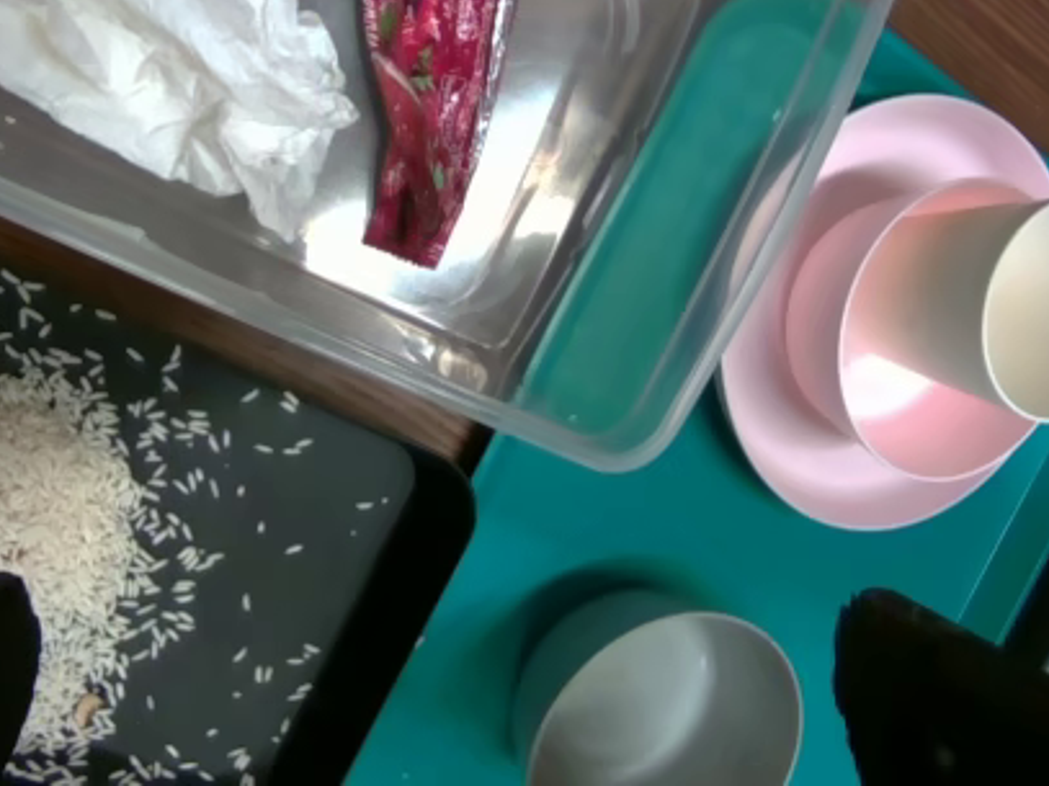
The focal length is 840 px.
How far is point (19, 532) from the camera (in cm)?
28.2
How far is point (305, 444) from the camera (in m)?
0.308
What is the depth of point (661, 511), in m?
0.358
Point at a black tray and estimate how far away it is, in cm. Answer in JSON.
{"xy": [344, 596], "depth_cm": 32.3}
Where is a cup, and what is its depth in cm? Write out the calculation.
Pixel: (1001, 305)
Edge pixels: (969, 392), (1044, 203)
Span in pixels = √((1044 - 969)² + (392 - 203)²) = 203 px
Real span ≈ 6.7 cm
Depth = focal length · real span / span in pixels = 840 · 6.7 / 203 = 27.7 cm
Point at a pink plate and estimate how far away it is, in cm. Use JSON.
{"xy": [916, 143], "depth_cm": 34.9}
